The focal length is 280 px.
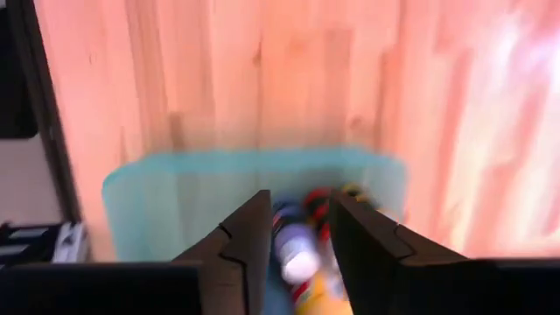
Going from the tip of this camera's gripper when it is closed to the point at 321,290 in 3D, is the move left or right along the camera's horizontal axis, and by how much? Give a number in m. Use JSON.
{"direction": "right", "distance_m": 0.022}

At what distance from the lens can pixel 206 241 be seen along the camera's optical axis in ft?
0.22

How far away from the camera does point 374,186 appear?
32.5 cm

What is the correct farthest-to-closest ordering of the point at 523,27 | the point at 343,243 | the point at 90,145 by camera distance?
the point at 523,27 → the point at 90,145 → the point at 343,243

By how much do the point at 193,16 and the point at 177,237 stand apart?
0.734ft

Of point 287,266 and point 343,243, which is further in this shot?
point 287,266

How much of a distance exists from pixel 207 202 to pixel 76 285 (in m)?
0.28

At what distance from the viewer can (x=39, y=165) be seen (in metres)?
0.27

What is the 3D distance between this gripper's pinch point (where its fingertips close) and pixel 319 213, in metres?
0.17

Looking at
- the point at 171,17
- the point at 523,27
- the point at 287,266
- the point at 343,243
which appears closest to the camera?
the point at 343,243

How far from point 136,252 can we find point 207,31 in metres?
0.24

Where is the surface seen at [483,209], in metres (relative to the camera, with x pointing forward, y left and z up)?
(0.354, -0.256, -0.067)

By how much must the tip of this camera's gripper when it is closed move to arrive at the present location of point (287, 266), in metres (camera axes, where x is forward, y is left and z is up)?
(0.112, 0.004, -0.067)

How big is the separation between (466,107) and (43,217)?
1.515 feet

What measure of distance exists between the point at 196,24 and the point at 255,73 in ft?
0.22

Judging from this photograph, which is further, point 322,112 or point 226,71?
point 322,112

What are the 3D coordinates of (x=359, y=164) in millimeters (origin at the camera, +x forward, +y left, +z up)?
(314, -88, -10)

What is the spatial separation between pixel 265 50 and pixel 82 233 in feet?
0.86

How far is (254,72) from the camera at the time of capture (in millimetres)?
271

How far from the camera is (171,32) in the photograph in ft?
0.83

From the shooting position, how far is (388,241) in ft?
0.22

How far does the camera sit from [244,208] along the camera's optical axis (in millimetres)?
87

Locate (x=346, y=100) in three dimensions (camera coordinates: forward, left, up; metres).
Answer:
(0.291, -0.068, 0.057)

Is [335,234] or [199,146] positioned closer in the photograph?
[335,234]

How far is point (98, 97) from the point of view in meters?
0.26

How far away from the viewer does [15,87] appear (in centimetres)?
25.2

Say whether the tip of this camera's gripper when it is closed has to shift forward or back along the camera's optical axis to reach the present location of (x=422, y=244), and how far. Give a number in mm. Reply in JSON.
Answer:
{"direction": "back", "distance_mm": 44}
